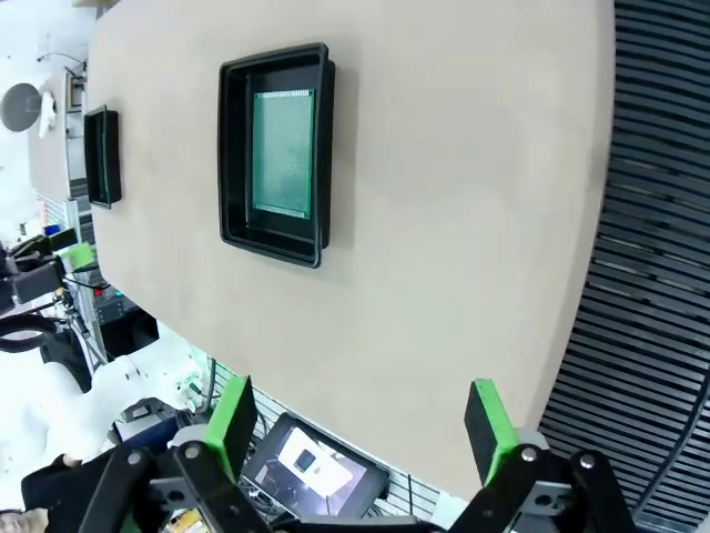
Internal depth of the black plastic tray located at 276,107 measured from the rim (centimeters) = 3.1
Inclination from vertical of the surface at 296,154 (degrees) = 90
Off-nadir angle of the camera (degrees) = 40
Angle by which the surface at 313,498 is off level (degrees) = 57
